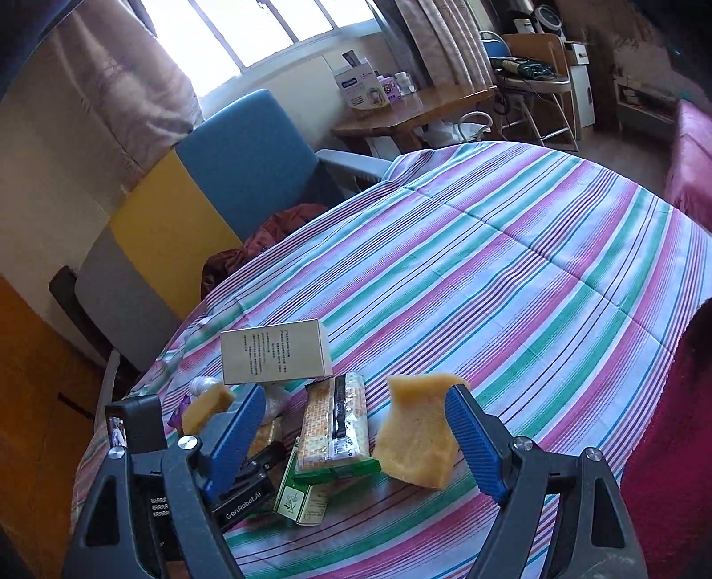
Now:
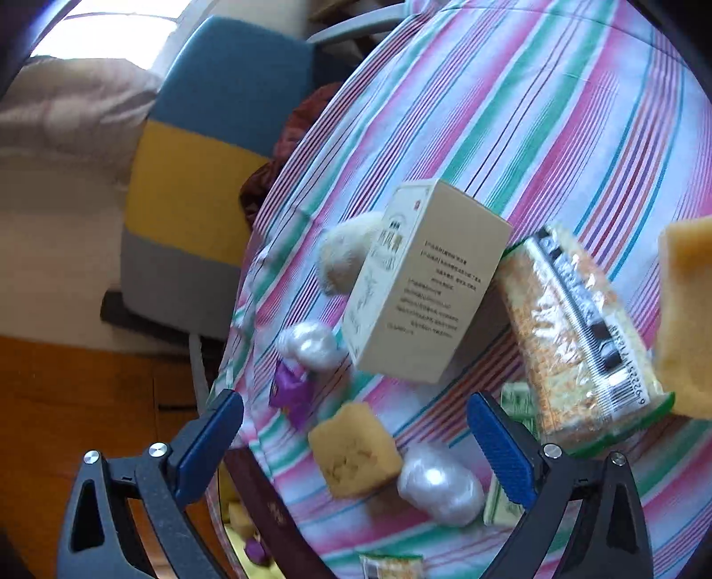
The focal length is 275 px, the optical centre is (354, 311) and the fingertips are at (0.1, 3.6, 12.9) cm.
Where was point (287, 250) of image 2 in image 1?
[220, 326]
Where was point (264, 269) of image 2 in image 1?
[200, 331]
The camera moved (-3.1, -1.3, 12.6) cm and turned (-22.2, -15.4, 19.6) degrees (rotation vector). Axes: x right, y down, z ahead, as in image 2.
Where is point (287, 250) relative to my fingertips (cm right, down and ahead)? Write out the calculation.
In image 1: (220, 326)
Lens distortion: small
Without the rotation = (220, 326) rotated by (22.2, 15.4, -19.6) degrees = (294, 251)
Shift in x = 294 - 287 = 7 px, too small to triangulate
Depth ~ 30.4 cm
Right of the camera ~ -7.7 cm
Down from the camera ~ -7.0 cm
From the fingertips = (right, down, depth) - fingertips = (-7.7, -7.0, 30.4) - (0.1, 3.6, 12.9) = (-7.8, -10.6, 17.5) cm
If I closed now, would that point be between the fingertips? no
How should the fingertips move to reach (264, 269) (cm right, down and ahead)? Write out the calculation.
In image 1: (200, 331)
Lens distortion: too large to triangulate
Depth ~ 31.8 cm
Right of the camera ~ -10.9 cm
Down from the camera ~ -5.1 cm
From the fingertips = (right, down, depth) - fingertips = (-10.9, -5.1, 31.8) - (0.1, 3.6, 12.9) = (-11.0, -8.7, 18.9) cm
If I closed now, would that point be between the fingertips? no
